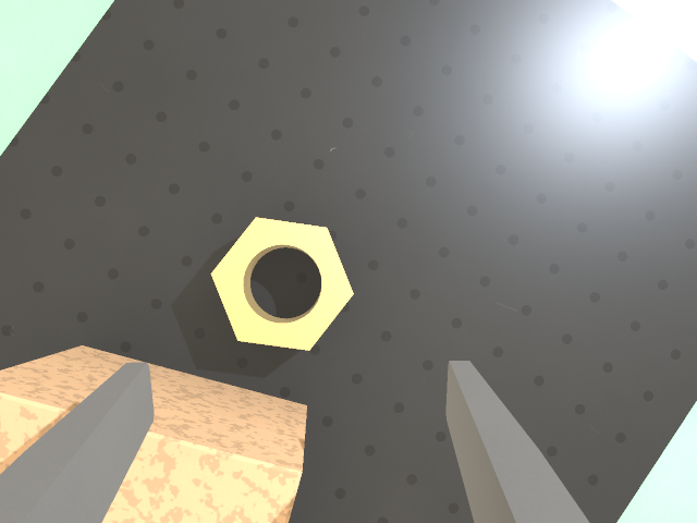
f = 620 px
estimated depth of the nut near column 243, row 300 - 18.9 centimetres
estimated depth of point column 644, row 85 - 21.8 centimetres
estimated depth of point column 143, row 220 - 20.9 centimetres
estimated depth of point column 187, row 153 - 21.0 centimetres
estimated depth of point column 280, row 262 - 21.1 centimetres
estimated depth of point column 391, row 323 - 21.2 centimetres
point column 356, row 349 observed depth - 21.1 centimetres
